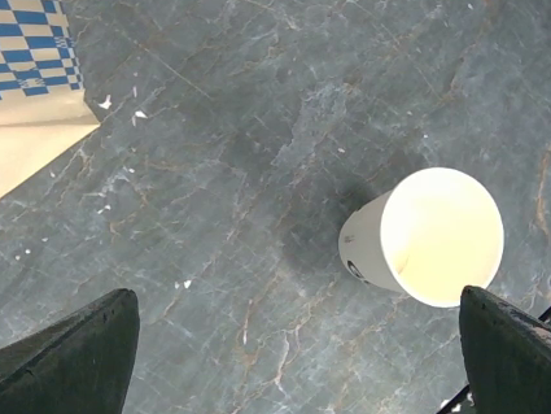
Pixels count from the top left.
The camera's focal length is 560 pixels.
pixel (240, 3) distance to camera = 45.1 cm
the cup depth from viewpoint = 40.5 cm
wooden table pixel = No wooden table in this image
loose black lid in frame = No
how much farther pixel (440, 171) is than pixel (31, 62) = 8.7 cm
